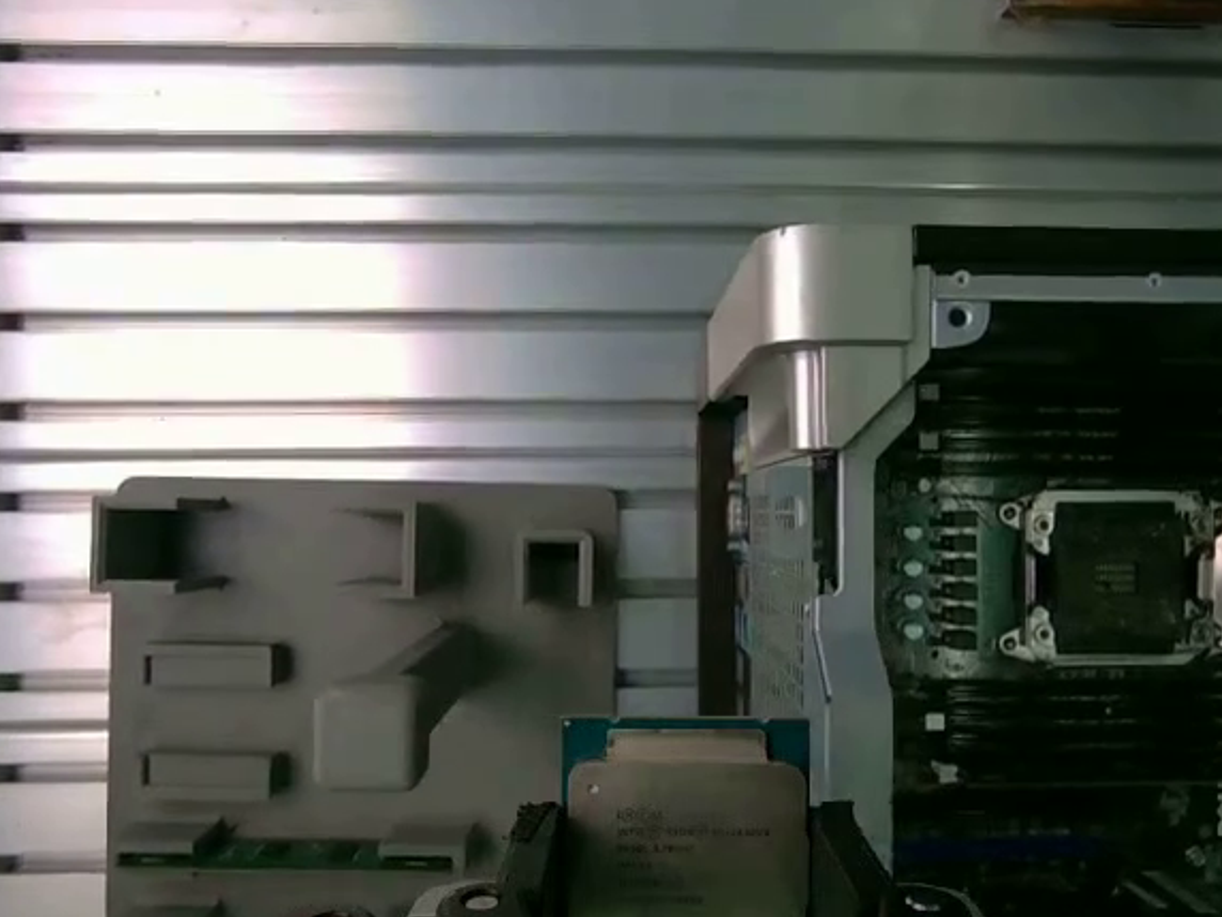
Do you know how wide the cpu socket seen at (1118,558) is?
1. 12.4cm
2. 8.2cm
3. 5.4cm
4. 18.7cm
2.
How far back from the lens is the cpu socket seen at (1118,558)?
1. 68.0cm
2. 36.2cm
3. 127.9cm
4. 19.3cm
2.
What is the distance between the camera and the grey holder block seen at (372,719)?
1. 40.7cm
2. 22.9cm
2.
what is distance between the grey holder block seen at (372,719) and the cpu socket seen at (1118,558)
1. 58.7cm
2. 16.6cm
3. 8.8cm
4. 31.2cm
4.
